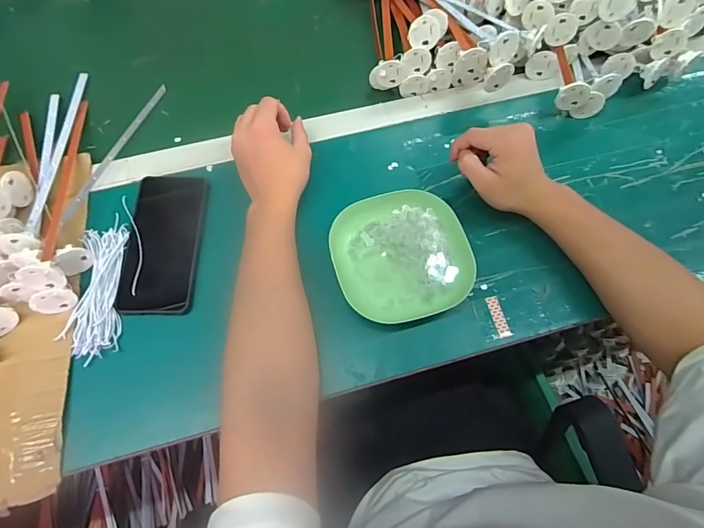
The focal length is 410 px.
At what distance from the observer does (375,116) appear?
20.72 inches

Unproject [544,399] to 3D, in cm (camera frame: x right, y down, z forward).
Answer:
(35.0, 24.5, 73.9)

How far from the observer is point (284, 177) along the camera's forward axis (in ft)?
1.40

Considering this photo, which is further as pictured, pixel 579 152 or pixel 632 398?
pixel 632 398

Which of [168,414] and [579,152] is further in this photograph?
[579,152]

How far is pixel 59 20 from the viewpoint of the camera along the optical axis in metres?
0.63

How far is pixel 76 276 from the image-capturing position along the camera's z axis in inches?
17.11

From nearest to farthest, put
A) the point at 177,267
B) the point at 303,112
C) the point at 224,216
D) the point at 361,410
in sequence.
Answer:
1. the point at 177,267
2. the point at 224,216
3. the point at 303,112
4. the point at 361,410

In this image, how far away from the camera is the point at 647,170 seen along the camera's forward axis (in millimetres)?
494

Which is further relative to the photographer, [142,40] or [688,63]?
[142,40]

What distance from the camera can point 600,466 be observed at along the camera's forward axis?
508 mm

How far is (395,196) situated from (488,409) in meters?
0.37

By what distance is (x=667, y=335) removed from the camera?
1.243 feet

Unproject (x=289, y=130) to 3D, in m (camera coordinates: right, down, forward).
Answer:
(-0.072, -0.155, 0.471)

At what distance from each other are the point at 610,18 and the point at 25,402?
771 mm

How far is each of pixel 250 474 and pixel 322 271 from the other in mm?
207

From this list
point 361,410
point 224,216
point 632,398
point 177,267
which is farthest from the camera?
point 632,398

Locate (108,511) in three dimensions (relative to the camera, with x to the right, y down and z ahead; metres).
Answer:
(-0.496, 0.506, 0.831)

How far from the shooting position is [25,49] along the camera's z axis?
1.973 ft

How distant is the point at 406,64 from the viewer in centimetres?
51.1

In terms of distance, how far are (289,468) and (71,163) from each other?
437 mm

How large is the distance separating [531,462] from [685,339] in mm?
269

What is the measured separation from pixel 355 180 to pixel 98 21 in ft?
1.60
